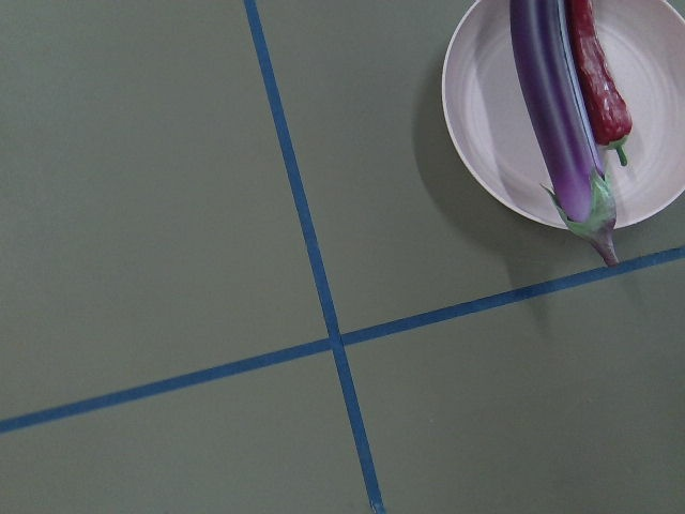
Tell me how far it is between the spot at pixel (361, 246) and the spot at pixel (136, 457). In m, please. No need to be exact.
0.24 meters.
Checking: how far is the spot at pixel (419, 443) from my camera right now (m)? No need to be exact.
0.40 meters.
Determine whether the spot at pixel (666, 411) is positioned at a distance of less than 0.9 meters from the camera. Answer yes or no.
Yes.
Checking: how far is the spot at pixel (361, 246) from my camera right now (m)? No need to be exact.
0.41 meters.
